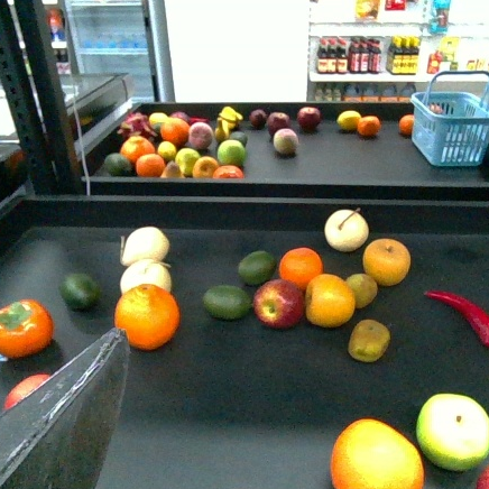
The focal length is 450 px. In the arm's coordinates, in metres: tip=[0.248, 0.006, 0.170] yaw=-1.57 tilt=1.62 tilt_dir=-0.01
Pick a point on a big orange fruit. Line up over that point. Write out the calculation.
Big orange fruit: pixel (376, 466)
Spot straight below the gripper: below the image
Gap right in the image: about 0.090 m
Gap up in the image: about 0.219 m
Image right, in the arm's axes = (cos(yaw), sin(yaw)) = (cos(-1.57), sin(-1.57)) = (0.001, -1.000)
Image up, in the arm's axes = (-sin(yaw), cos(yaw)) = (1.000, 0.001)
Move = gap right * image right + gap up * image up = 0.090 * (0.001, -1.000) + 0.219 * (1.000, 0.001) = (0.219, -0.090) m
Goal = tip + move = (0.248, 0.006) + (0.219, -0.090) = (0.467, -0.084) m
Length of the move = sqrt(0.219^2 + (-0.090)^2) = 0.237 m
Lined up before moving (within 0.02 m)? 0.237 >= 0.02, so no
